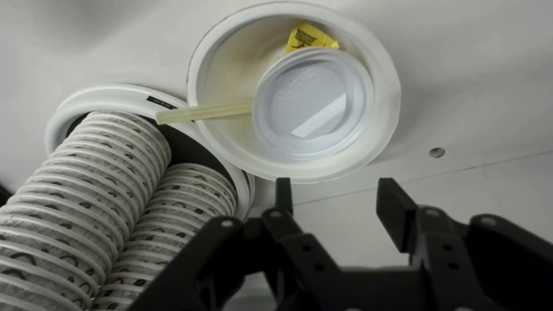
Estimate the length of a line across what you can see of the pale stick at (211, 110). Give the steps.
Real span ≈ 7.3 cm
Opposite edges: (156, 118), (251, 105)
Apparent span = sqrt((251 - 156)^2 + (118 - 105)^2) = 96 px
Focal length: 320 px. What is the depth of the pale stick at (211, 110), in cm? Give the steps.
Depth = focal length * real span / apparent span = 320 * 7.3 / 96 = 24.3 cm
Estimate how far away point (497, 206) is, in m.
0.29
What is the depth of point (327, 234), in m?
0.43
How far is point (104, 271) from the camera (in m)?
0.24
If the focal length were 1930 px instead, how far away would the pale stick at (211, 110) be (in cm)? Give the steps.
Depth = focal length * real span / apparent span = 1930 * 7.3 / 96 = 146.8 cm
